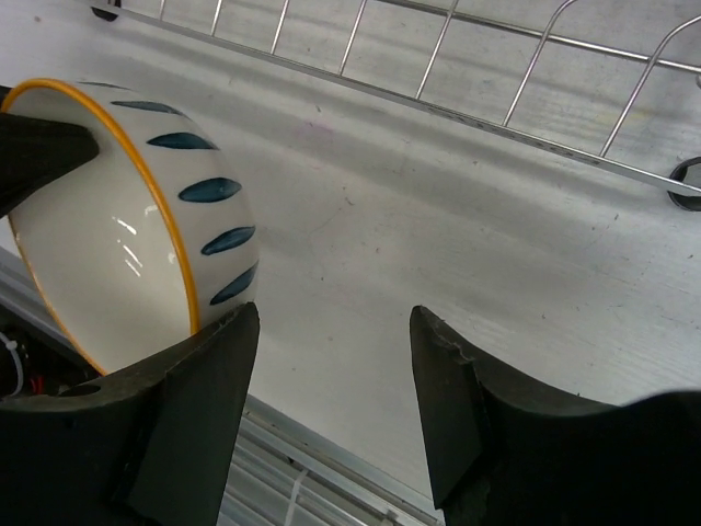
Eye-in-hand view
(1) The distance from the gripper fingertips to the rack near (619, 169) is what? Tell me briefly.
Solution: roughly 151 millimetres
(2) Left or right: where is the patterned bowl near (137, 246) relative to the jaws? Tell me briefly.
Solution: Pretty sure it's left.
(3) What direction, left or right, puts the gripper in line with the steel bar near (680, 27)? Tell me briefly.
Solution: Easy: right.
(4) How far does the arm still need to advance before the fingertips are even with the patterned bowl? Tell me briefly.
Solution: Roughly 42 millimetres.
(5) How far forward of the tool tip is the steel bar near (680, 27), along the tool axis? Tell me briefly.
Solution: Estimated 110 millimetres.
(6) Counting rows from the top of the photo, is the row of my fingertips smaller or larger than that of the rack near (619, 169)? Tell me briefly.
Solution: The row number is larger for the fingertips.
